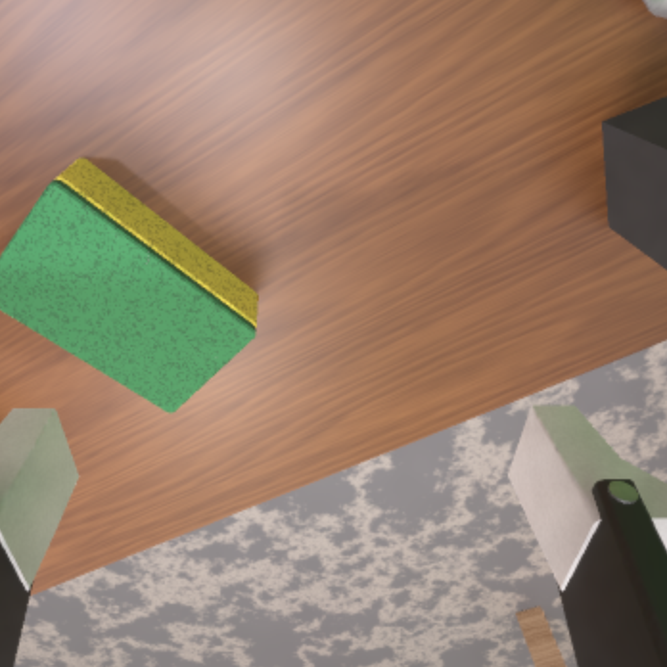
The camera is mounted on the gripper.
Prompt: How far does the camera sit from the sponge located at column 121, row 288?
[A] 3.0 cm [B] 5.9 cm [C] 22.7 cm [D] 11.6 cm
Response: [C]

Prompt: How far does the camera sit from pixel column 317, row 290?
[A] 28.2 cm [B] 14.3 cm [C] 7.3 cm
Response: [A]

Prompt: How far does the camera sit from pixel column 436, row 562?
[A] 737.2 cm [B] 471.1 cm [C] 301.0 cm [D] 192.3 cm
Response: [D]

